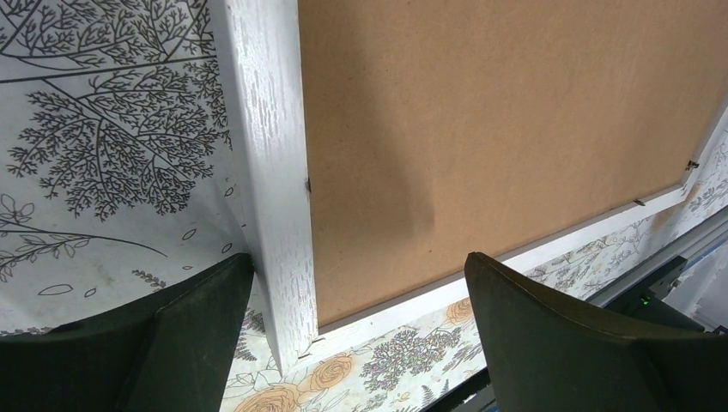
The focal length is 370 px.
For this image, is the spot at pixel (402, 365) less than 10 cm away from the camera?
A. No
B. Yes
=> A
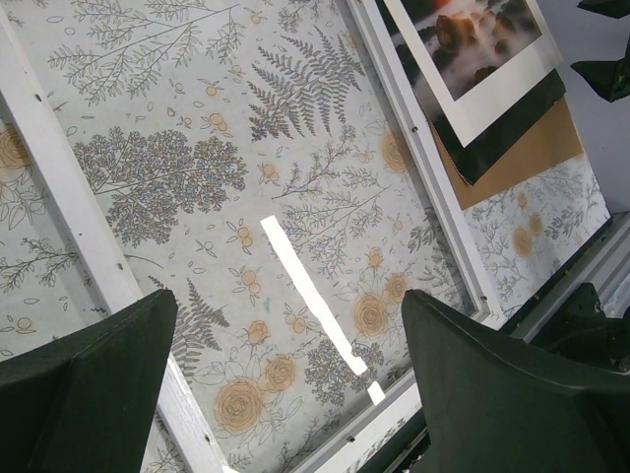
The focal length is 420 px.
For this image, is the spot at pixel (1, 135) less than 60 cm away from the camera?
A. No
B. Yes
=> B
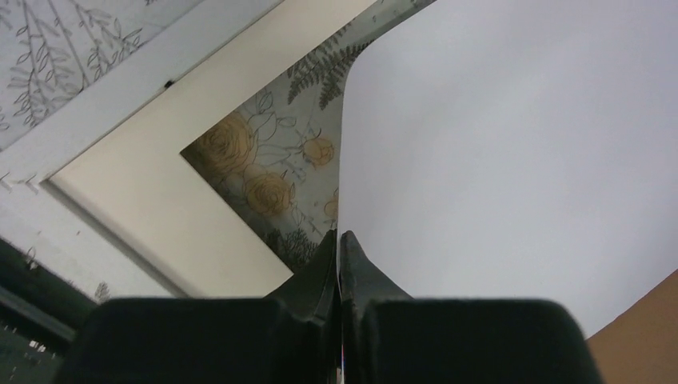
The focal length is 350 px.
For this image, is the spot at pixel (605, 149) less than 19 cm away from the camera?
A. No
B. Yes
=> A
